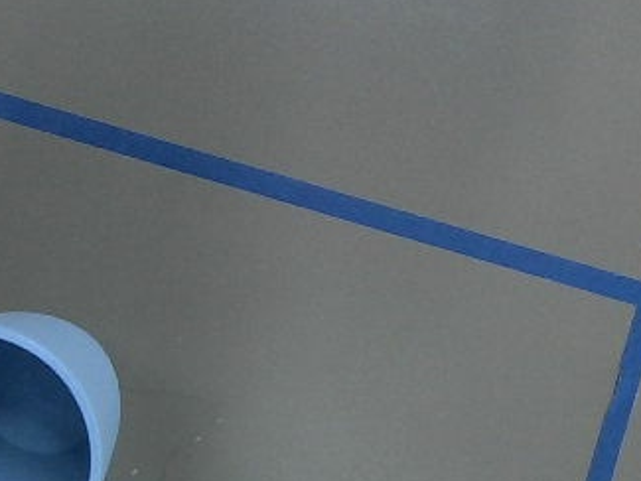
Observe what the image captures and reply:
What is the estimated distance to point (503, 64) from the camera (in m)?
0.364

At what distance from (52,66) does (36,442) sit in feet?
0.484

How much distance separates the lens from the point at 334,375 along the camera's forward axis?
0.364 metres

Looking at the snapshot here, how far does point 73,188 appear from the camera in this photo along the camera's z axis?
35.5cm

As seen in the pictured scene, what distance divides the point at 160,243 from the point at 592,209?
17.3 cm

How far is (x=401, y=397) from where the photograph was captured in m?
0.366

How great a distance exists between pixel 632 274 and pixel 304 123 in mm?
145

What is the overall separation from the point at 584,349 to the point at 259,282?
13.3cm

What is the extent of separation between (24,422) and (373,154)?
6.80 inches

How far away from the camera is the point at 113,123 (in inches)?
13.97

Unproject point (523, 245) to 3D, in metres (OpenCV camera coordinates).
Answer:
(0.081, 0.002, 0.368)

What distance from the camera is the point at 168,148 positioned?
0.357 m

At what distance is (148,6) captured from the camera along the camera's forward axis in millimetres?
354

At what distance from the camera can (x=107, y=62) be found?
13.92 inches

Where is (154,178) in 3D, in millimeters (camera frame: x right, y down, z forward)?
(-65, -25, 357)

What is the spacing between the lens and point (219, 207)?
0.359 metres

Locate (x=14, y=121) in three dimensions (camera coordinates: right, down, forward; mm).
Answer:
(-120, -47, 352)

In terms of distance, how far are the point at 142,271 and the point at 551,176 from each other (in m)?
0.167
